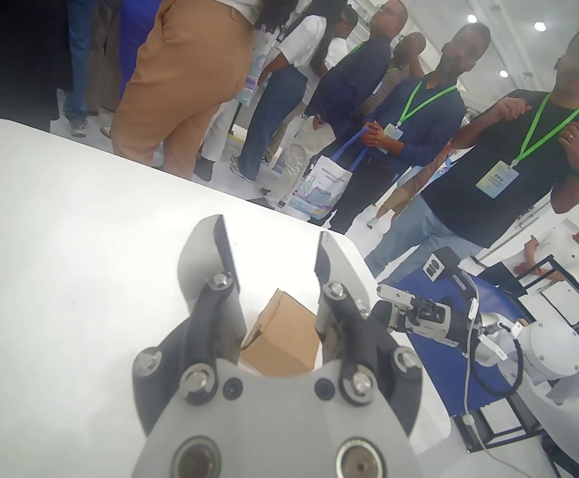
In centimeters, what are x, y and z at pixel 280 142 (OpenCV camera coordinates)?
(-0.5, -108.2, 241.3)

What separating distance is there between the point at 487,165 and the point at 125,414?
1.367 m

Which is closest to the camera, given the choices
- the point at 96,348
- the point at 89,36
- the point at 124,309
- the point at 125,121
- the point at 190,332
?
the point at 190,332

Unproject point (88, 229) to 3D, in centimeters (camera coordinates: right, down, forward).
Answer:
(-29.9, -1.4, 32.2)

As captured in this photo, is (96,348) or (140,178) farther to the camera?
(140,178)

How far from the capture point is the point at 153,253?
13.99 inches

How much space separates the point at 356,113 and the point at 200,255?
1.765 m

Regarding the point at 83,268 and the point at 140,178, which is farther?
the point at 140,178

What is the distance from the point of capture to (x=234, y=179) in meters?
1.981

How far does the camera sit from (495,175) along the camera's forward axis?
0.873 meters

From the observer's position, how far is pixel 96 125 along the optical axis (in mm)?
1437

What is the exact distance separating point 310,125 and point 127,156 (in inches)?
46.89

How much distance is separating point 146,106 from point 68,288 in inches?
27.11

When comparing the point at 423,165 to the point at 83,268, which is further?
the point at 423,165

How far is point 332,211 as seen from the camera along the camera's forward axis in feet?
4.775

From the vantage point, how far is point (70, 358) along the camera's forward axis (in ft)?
0.696

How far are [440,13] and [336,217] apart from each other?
4617 mm

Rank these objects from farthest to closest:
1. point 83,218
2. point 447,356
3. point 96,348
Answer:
point 447,356 → point 83,218 → point 96,348

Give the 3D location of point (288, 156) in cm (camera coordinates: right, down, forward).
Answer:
(5.9, -63.5, 167.1)

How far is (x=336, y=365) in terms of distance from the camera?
65 millimetres

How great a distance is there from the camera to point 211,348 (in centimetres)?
6.9

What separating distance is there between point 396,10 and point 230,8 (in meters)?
1.403

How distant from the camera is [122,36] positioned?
106.6 centimetres
